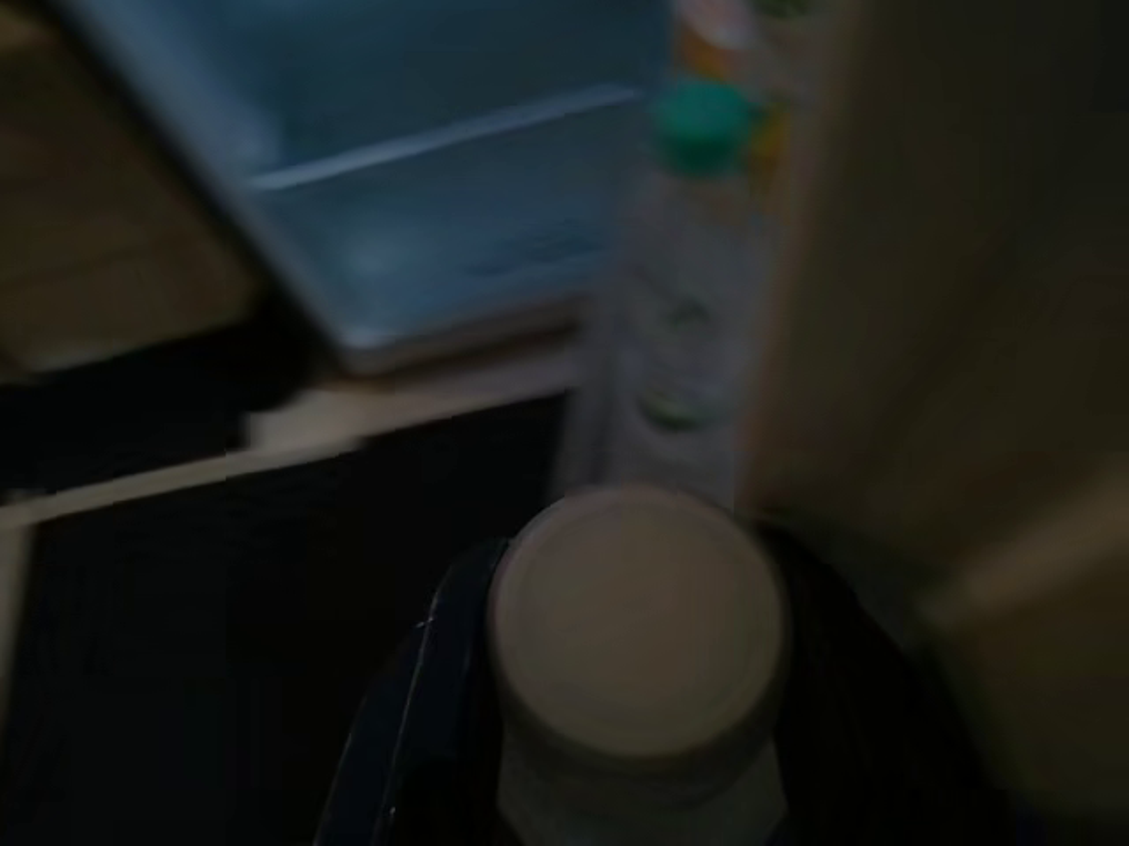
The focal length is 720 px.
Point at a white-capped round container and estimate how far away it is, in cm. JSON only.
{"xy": [641, 617], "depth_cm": 7.7}
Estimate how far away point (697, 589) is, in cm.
7.8
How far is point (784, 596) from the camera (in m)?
0.08
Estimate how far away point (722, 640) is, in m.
0.07
